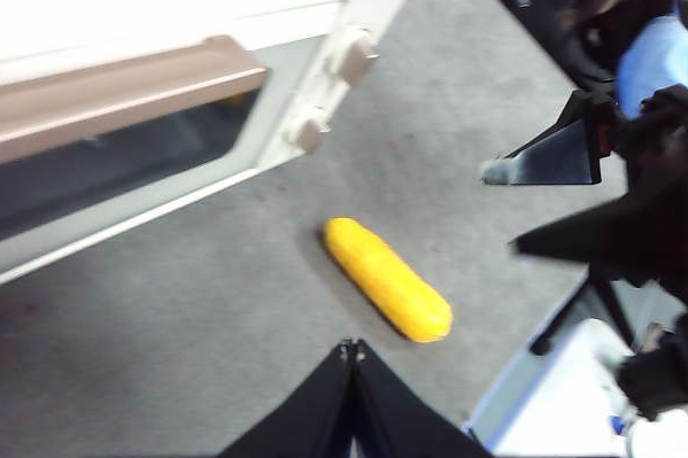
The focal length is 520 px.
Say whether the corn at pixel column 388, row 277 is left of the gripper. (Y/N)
N
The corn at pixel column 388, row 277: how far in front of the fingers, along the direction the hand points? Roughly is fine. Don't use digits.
Twenty-nine centimetres
